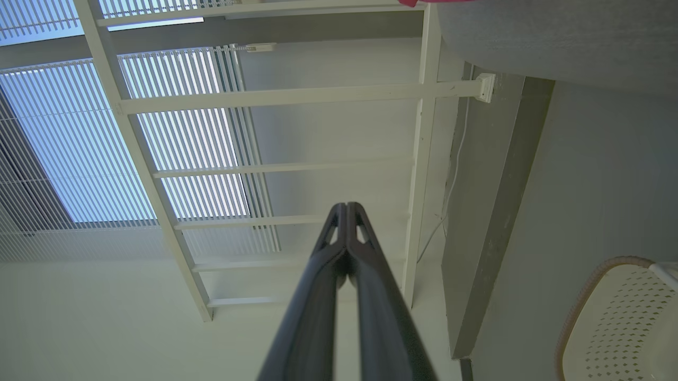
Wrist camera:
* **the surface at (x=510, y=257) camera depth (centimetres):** 68
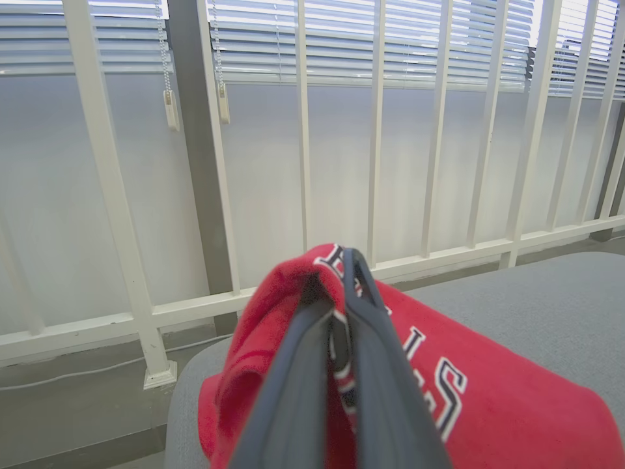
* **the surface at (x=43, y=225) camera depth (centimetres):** 82
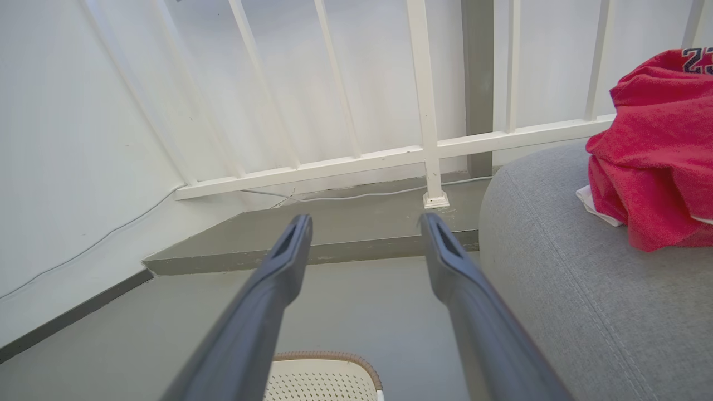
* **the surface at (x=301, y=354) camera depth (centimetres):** 44
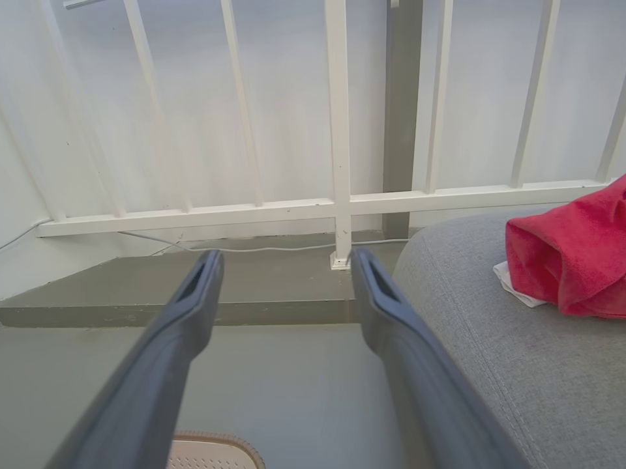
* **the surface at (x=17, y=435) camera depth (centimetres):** 54
